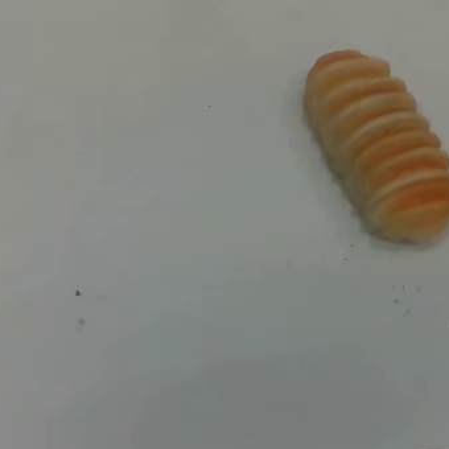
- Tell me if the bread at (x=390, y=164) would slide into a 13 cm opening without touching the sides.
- yep
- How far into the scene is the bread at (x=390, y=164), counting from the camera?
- The bread at (x=390, y=164) appears at a camera distance of 47.5 cm.
